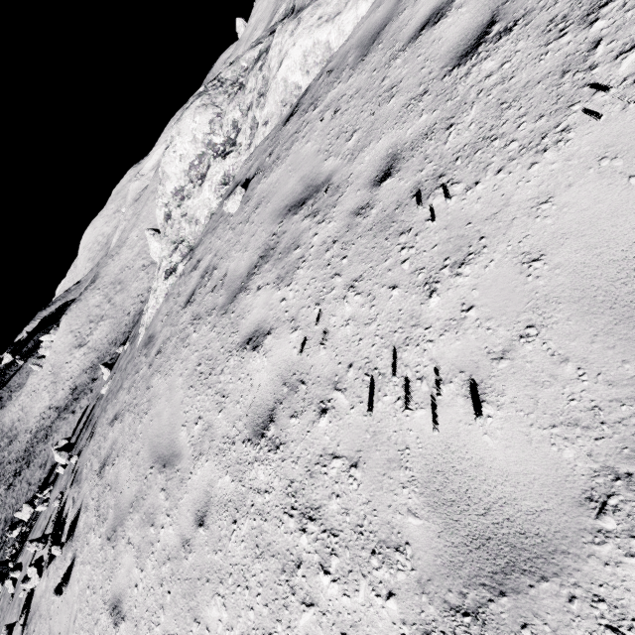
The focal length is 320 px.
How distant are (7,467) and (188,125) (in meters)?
72.0

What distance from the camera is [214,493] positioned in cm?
352

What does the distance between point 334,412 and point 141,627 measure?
3817mm

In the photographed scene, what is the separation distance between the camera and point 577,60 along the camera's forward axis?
2.12m

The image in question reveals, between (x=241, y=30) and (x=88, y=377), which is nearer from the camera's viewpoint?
(x=88, y=377)

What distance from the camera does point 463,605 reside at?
65.4 inches

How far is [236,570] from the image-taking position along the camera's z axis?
2.94 metres

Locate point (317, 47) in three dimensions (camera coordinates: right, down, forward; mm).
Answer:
(9, -4993, 5863)

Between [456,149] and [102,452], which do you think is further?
[102,452]

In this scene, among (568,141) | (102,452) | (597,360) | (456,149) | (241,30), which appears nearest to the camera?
(597,360)

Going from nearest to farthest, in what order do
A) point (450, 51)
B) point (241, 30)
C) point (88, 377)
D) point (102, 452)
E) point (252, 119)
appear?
point (450, 51)
point (102, 452)
point (252, 119)
point (88, 377)
point (241, 30)

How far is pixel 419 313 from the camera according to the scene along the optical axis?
7.64ft

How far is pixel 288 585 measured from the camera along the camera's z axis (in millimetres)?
2480

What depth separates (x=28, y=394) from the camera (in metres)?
69.9

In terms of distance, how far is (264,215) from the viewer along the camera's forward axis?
5.03 meters

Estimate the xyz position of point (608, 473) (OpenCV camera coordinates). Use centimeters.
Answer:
(130, 70, 142)

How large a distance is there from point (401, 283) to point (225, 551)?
3067 mm

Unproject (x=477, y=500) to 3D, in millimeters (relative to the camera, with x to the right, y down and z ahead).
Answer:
(882, 1007, 1747)

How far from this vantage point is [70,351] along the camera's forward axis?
61.2 metres

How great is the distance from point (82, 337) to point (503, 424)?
74.6 m

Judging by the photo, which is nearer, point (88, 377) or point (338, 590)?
point (338, 590)

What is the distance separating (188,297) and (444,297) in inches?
225

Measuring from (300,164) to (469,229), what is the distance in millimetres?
3284
